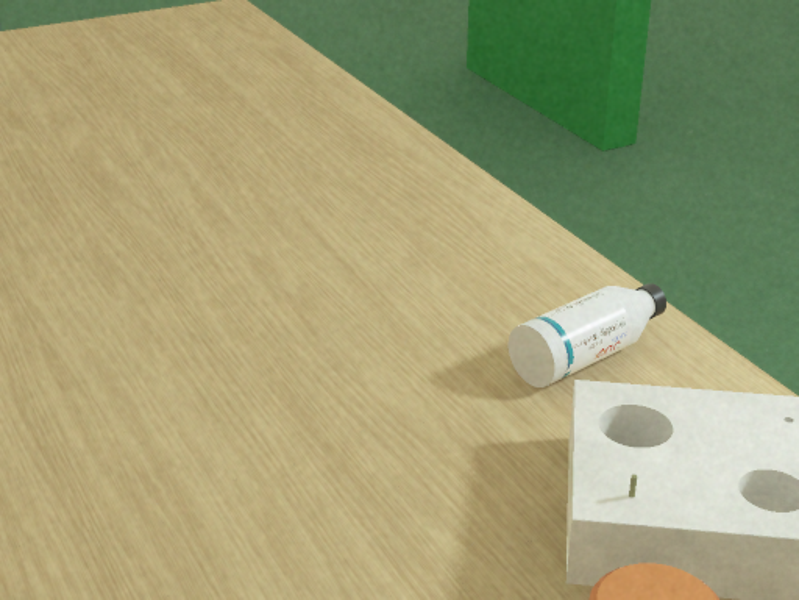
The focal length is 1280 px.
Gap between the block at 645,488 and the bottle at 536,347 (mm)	55 mm
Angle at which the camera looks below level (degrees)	30 deg
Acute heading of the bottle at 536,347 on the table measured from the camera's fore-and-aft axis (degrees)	51 deg
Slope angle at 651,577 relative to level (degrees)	0 deg
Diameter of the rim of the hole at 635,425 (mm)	54 mm
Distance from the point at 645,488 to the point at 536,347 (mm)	213 mm
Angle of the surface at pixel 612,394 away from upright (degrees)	90 deg
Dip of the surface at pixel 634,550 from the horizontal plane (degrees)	90 deg
